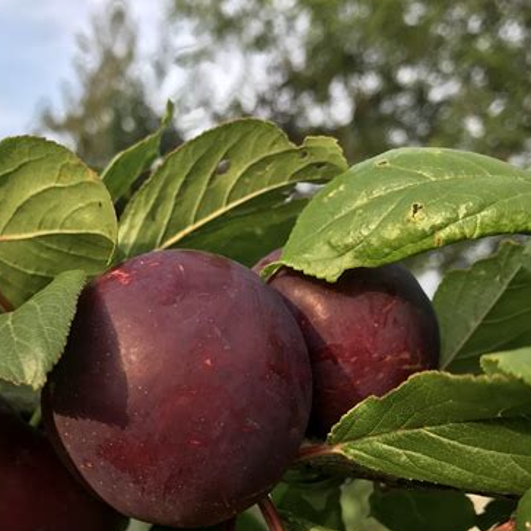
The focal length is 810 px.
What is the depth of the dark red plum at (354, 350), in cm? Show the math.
Edges: (282, 269), (325, 437)
True size ≈ 3.4 cm
Apparent size = √((325 − 282)² + (437 − 269)²) = 173 px
Distance = focal length × true size ÷ apparent size = 810 × 3.4 ÷ 173 = 15.9 cm
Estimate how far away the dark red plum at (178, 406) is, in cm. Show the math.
Edges: (178, 250), (178, 527)
True size ≈ 4.8 cm
Apparent size = 527 − 250 = 277 px
Distance = focal length × true size ÷ apparent size = 810 × 4.8 ÷ 277 = 14.0 cm
